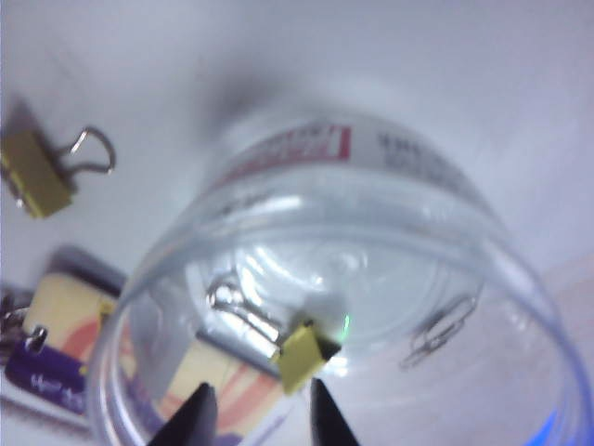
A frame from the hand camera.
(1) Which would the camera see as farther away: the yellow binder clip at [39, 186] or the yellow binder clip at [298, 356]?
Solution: The yellow binder clip at [298, 356]
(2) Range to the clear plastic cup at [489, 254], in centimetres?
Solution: 13.3 centimetres
